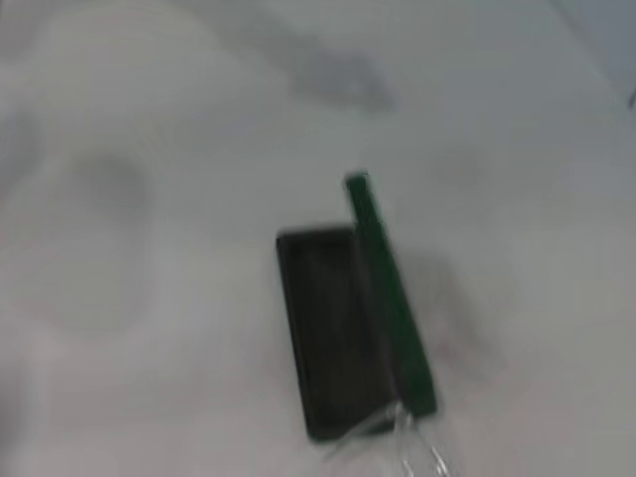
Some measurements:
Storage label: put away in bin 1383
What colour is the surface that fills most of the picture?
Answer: It is a pale grey or off-white.
Can you estimate how far the case at (348, 327) is from the spot at (529, 34)? Measure in inches.
Answer: Straight line: 15.2 inches.
So how far away from us is the spot at (270, 392) in this picture? Measure in inches.
Answer: Close to 15.5 inches.
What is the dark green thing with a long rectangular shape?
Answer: It looks like a case with its lid open.
closest to cam between the spot at (7, 153) and the spot at (529, 34)?
Answer: The spot at (7, 153), it seems.
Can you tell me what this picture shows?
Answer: A blurry view of an open dark green case on a pale surface, with something clear and shiny at the bottom edge.
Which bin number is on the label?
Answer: Bin 1383
Report the depth value at the case at (348, 327). Measure in inches.
Answer: It's roughly 16.7 inches from the lens.
